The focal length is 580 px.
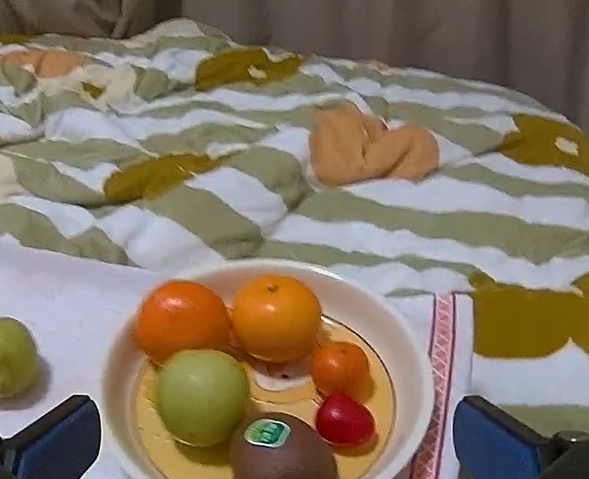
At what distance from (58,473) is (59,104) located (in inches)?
42.41

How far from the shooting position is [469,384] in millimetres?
367

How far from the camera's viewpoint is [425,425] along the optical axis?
1.008 feet

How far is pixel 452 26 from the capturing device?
4.419 ft

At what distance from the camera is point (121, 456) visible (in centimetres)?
28.4

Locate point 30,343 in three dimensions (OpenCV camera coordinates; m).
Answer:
(-0.169, 0.066, 0.347)

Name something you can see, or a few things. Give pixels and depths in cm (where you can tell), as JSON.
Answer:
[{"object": "small mandarin", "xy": [340, 368], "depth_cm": 34.3}, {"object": "kiwi", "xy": [285, 462], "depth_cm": 27.5}, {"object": "red tomato", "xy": [345, 419], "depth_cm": 31.8}, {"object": "cream bowl", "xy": [410, 347], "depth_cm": 35.7}, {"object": "green apple", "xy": [202, 398], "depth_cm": 30.3}, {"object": "green striped floral blanket", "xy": [226, 158]}]

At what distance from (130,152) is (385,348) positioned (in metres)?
0.695

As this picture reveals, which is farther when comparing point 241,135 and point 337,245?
point 241,135

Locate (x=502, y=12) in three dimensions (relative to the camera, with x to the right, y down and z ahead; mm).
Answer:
(515, -562, 1317)

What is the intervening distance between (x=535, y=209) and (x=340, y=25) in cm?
80.7

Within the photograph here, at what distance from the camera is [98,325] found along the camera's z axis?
0.406m

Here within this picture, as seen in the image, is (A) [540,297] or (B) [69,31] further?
(B) [69,31]

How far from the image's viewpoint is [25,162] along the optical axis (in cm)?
88.7

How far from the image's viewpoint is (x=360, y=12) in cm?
137.7

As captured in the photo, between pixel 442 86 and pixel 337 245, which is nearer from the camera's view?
pixel 337 245

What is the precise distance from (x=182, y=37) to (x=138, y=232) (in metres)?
0.751

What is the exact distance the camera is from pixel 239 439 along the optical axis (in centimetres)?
29.2
